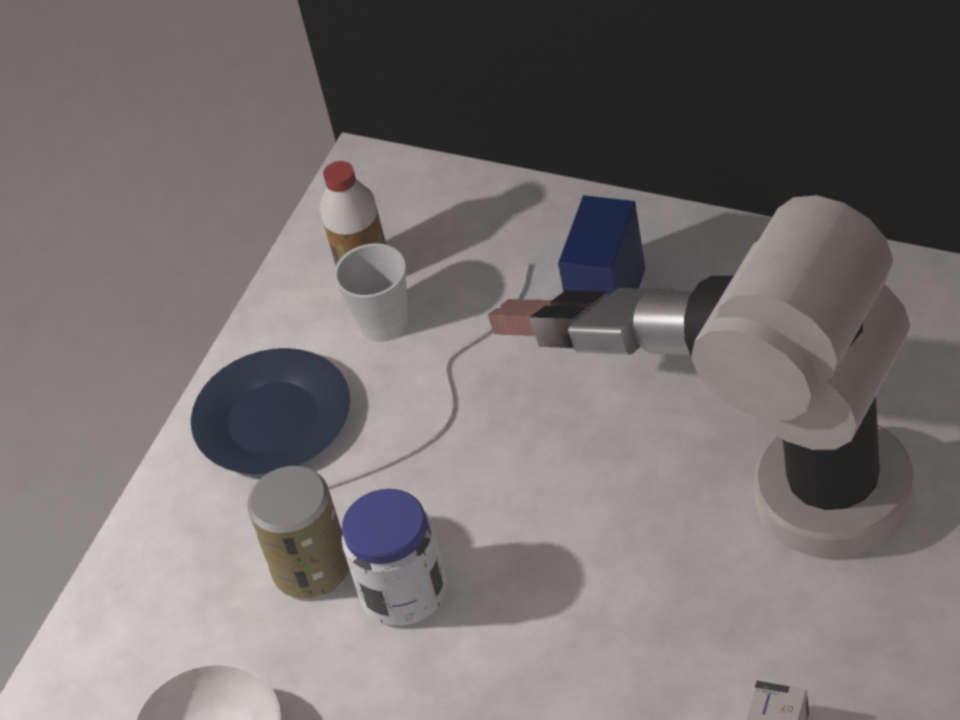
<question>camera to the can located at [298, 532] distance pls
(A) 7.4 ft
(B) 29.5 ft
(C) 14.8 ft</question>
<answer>(A) 7.4 ft</answer>
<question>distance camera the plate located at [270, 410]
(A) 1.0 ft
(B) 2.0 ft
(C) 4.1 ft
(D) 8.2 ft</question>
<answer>(D) 8.2 ft</answer>
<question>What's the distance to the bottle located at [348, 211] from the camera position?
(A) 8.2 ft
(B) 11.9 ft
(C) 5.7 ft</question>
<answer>(A) 8.2 ft</answer>
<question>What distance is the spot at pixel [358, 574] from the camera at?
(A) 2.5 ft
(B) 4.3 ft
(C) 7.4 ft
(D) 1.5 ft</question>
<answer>(C) 7.4 ft</answer>
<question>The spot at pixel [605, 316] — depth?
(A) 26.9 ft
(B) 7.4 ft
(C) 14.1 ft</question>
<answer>(B) 7.4 ft</answer>
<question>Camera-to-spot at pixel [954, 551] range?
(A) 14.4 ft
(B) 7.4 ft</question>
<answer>(B) 7.4 ft</answer>
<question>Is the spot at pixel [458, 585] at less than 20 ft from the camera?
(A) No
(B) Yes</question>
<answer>(B) Yes</answer>
